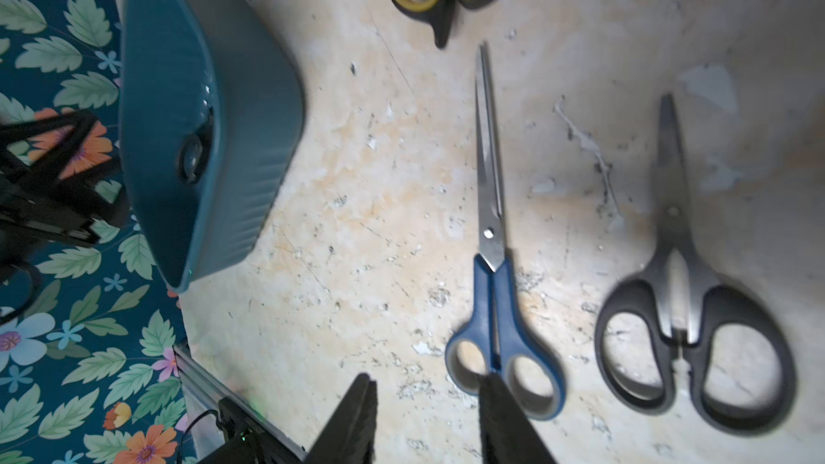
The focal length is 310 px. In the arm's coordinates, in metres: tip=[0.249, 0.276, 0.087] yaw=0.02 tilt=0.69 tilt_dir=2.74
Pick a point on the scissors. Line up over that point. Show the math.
Scissors: at (721, 306)
Going straight down, the gripper lands at: (505, 299)
Gap right in the picture ~ 0.076 m
Gap up in the picture ~ 0.017 m (measured parallel to the ground, though from here the point appears below the landing spot)
Picture right, in the arm's axes = (cos(yaw), sin(yaw)) = (cos(0.02), sin(0.02)) = (1.000, 0.020)
Picture up, in the arm's axes = (-sin(yaw), cos(yaw)) = (-0.020, 1.000)
Move = gap right * picture right + gap up * picture up = 0.076 * (1.000, 0.020) + 0.017 * (-0.020, 1.000) = (0.076, 0.019) m
Goal = tip + move = (0.249, 0.276) + (0.076, 0.019) = (0.325, 0.295) m
Distance to move = sqrt(0.076**2 + 0.019**2) = 0.078 m
Lined up before the move (within 0.02 m)? 0.078 >= 0.02, so no
